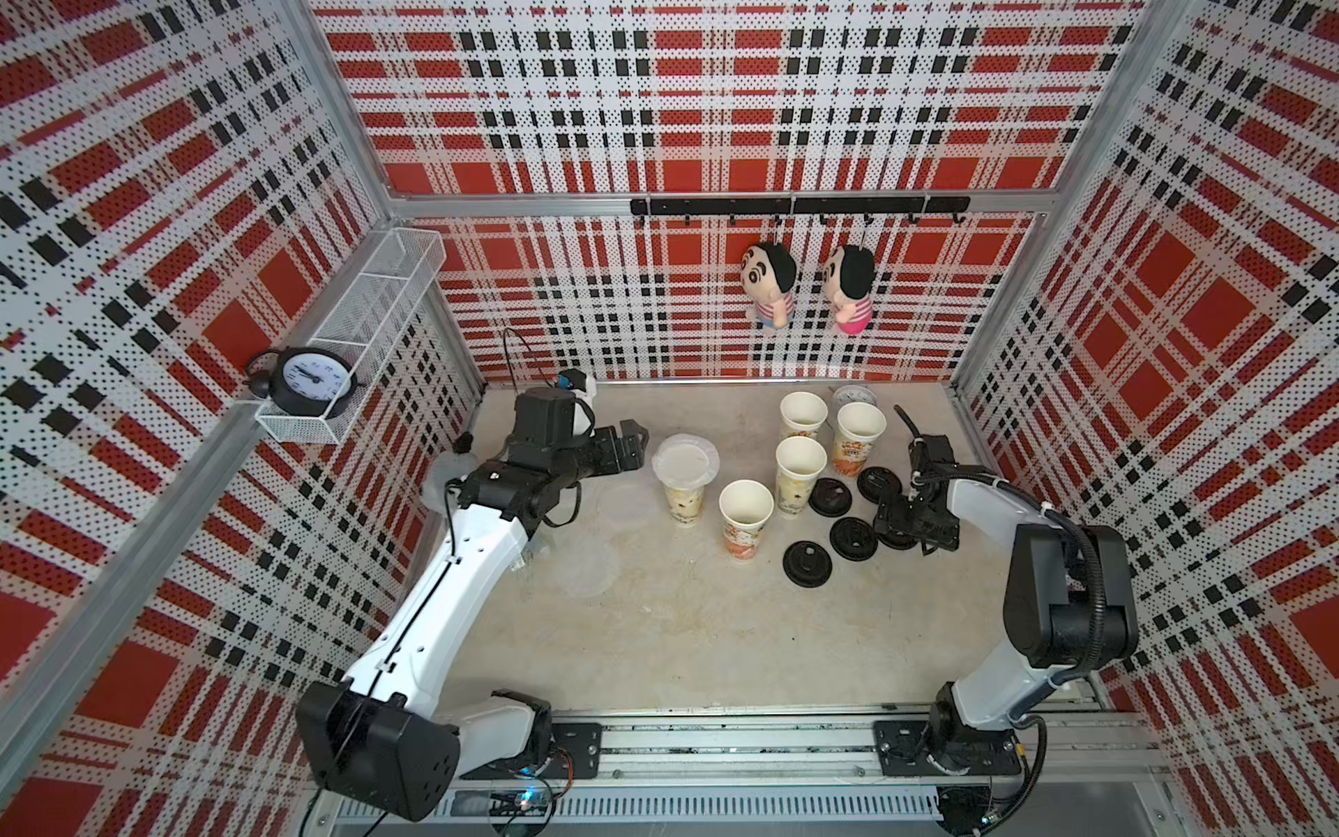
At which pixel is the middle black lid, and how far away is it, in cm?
(853, 540), 94.9 cm
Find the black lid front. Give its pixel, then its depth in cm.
(808, 564), 92.4 cm
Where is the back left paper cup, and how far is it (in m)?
(803, 411), 0.994 m
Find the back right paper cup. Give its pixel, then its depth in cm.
(860, 423), 97.8 cm
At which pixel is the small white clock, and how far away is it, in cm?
(849, 393), 115.8 cm
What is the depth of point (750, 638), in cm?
85.9
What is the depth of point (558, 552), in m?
0.964
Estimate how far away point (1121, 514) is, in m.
0.808
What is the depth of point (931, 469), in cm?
73.5
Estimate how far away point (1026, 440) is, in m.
1.039
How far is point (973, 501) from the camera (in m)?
0.639
